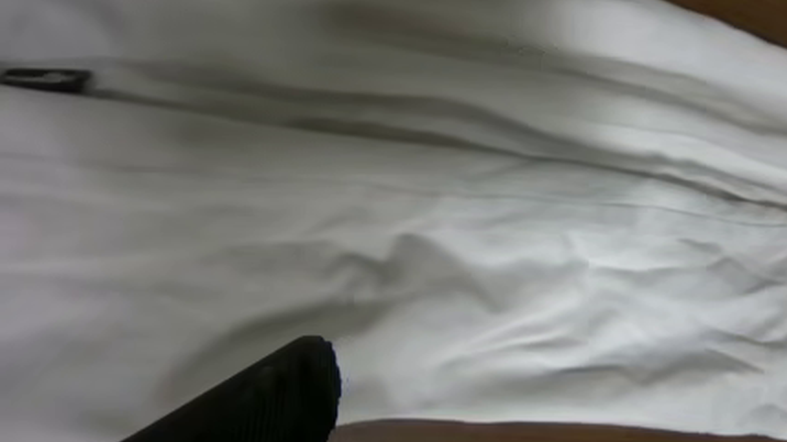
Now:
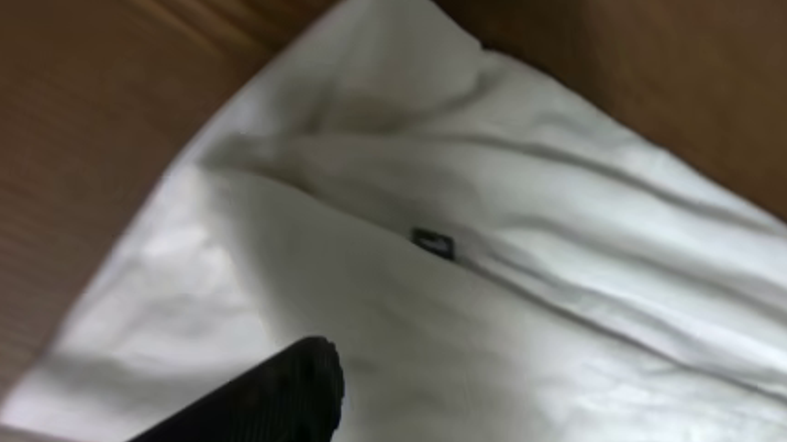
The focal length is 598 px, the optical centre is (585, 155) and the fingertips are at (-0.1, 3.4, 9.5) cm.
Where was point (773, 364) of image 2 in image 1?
[657, 151]
